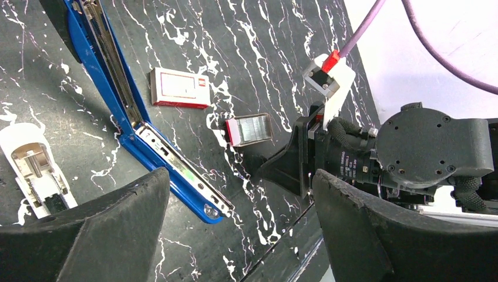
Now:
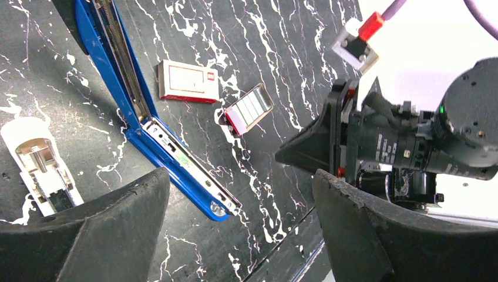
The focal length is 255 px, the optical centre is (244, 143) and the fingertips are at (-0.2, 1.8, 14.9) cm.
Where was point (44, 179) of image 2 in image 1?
[39, 184]
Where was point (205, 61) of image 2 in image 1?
[197, 68]
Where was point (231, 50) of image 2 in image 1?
[222, 57]
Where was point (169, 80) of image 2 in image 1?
[161, 86]
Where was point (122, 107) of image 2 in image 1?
[115, 114]
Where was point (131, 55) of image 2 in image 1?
[122, 63]
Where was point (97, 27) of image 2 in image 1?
[89, 37]
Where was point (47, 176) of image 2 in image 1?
[42, 181]
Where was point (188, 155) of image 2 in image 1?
[181, 159]
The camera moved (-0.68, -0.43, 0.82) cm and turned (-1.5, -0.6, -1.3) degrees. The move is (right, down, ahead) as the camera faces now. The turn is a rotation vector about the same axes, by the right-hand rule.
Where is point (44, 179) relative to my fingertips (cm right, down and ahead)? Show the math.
In image 1: (39, 184)
Lens distortion: small
Corrected for the turn = (39, 184) rotated by (1.5, 0.6, 1.3) degrees = (43, 172)
Disparity in y = 172 - 179 = -7 px, too small to triangulate
Depth by eye ~ 20.3 cm
Right of the camera ~ -16.2 cm
Down from the camera ~ 2.9 cm
From the fingertips = (right, down, depth) - fingertips = (-16.2, 2.9, 20.3) - (-0.2, 1.8, 14.9) = (-16.0, 1.1, 5.4) cm
Between the fingers? no
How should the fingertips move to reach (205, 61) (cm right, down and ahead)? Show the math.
In image 1: (197, 68)
Lens distortion: small
Corrected for the turn = (197, 68) rotated by (1.5, 0.6, 1.3) degrees = (201, 60)
Disparity in x = 201 - 205 = -4 px, too small to triangulate
Depth by eye ~ 31.7 cm
Right of the camera = (x - centre x) * depth / focal length = (205 - 244) * 31.7 / 255 = -4.8 cm
Down from the camera = (y - centre y) * depth / focal length = (61 - 143) * 31.7 / 255 = -10.2 cm
From the fingertips = (right, down, depth) - fingertips = (-4.8, -10.2, 31.7) - (-0.2, 1.8, 14.9) = (-4.6, -12.0, 16.8) cm
Between the fingers? no
